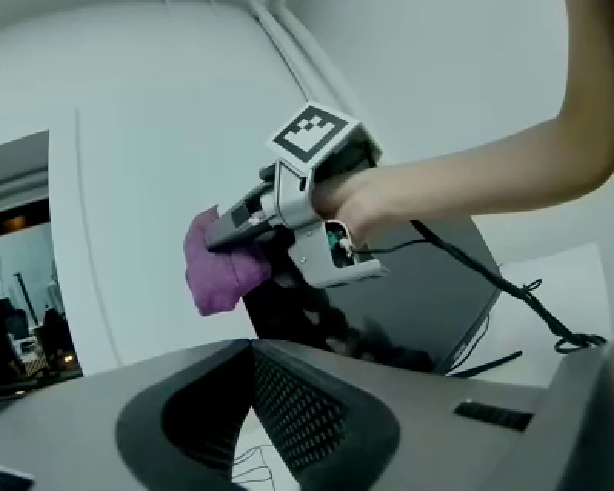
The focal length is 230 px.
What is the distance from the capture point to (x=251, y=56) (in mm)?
950

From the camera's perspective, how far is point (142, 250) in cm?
54.3

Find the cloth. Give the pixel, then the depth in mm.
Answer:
[220, 262], 230 mm

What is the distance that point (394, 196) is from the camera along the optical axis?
187 millimetres

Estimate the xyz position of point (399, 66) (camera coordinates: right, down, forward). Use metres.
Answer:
(0.502, -0.859, 0.962)

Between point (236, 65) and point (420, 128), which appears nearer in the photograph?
point (236, 65)

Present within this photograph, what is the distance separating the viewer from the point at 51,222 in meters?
0.394

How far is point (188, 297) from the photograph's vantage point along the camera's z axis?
584 mm

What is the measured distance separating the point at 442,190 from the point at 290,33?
66.59 inches

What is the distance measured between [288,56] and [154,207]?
1076 millimetres

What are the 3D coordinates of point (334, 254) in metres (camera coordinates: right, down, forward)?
(0.022, 0.007, 0.185)

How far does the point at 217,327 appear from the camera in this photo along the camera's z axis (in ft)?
1.996

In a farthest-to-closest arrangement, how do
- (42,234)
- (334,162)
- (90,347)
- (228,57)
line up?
(228,57), (42,234), (90,347), (334,162)

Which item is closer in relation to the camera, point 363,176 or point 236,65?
point 363,176

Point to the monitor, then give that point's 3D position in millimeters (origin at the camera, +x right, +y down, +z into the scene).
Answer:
(414, 302), at (188, 99, 400)

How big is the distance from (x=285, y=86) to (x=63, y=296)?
1234 mm

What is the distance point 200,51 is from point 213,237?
1143mm

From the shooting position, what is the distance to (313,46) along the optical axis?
1.130 m

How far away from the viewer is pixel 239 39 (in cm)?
94.6
